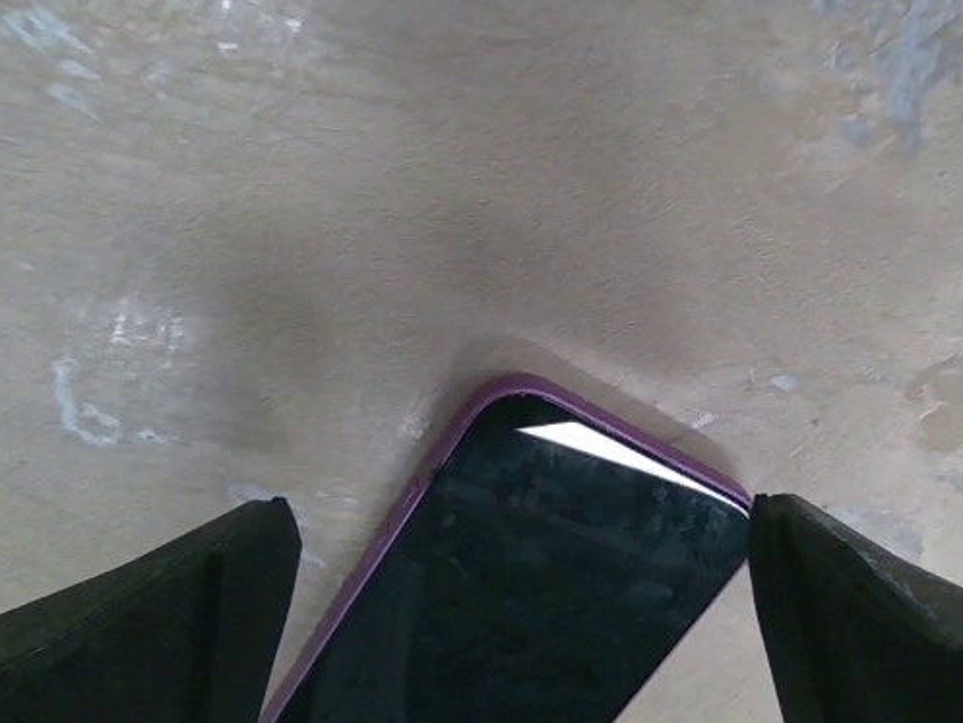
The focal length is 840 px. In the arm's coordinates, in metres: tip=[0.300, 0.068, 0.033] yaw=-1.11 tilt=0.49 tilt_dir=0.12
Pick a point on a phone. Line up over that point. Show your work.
Phone: at (553, 559)
Going straight down, the gripper lands at: (513, 472)
Offset right in the picture ≈ 0.008 m
Offset up in the picture ≈ -0.021 m
Picture right, in the arm's axes = (cos(yaw), sin(yaw)) = (cos(-1.11), sin(-1.11)) = (0.445, -0.896)
Picture up, in the arm's axes = (-sin(yaw), cos(yaw)) = (0.896, 0.445)
Move = offset right × picture right + offset up × picture up = 0.008 × (0.445, -0.896) + (-0.021) × (0.896, 0.445) = (-0.015, -0.017) m
Target = tip + move = (0.300, 0.068) + (-0.015, -0.017) = (0.285, 0.051) m
Length of the move = √((-0.015)² + (-0.017)²) = 0.023 m
Lined up already (within 0.02 m)? 0.023 ≥ 0.02, so no
